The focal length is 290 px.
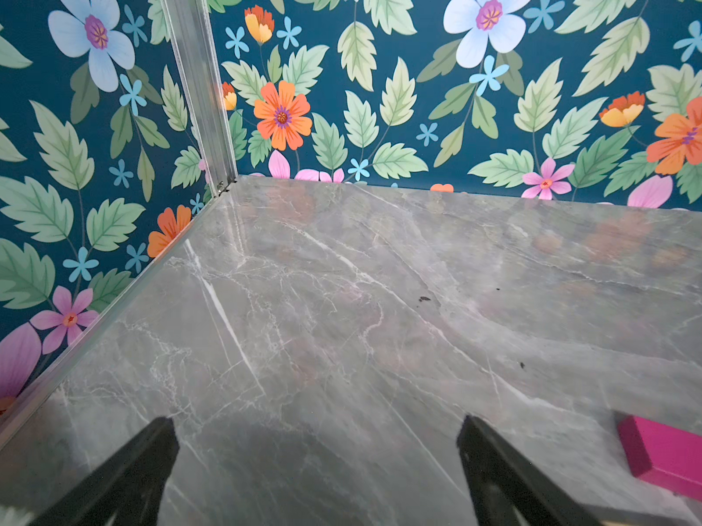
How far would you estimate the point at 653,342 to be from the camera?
0.249m

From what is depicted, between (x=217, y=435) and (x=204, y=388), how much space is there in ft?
0.112

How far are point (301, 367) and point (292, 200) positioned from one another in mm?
243

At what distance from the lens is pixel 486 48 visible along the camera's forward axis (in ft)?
1.121

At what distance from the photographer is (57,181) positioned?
0.235 meters

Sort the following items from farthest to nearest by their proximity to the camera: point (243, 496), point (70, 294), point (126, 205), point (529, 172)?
point (529, 172) → point (126, 205) → point (70, 294) → point (243, 496)

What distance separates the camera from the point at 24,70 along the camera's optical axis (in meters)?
0.207

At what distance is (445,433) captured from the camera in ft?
0.610

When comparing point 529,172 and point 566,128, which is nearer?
point 566,128

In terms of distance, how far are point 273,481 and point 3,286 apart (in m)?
0.251

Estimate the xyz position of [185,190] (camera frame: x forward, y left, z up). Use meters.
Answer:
(0.393, 0.233, 0.094)

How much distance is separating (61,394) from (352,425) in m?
0.200

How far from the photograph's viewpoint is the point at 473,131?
15.25 inches

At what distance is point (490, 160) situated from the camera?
1.315ft

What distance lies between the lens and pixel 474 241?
1.119 feet

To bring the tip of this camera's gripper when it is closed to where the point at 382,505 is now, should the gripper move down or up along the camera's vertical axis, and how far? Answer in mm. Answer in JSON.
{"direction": "down", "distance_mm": 69}

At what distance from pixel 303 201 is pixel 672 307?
1.241 feet

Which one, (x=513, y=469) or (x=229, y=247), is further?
(x=229, y=247)

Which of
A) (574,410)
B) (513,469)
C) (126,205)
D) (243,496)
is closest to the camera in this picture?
(513,469)

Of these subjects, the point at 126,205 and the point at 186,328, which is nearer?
the point at 186,328

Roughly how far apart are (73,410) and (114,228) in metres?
0.185

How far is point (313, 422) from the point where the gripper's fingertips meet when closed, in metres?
0.101

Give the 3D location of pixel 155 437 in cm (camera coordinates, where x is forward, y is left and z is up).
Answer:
(7.9, 5.6, -4.7)

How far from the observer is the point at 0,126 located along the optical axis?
19.5 centimetres

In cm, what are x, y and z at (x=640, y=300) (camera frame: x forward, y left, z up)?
(28.3, -25.2, -3.1)

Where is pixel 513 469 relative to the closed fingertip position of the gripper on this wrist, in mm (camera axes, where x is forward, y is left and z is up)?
(-20, -47, 5)

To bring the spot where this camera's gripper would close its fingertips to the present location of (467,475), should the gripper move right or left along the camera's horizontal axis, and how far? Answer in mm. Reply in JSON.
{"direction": "right", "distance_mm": 44}
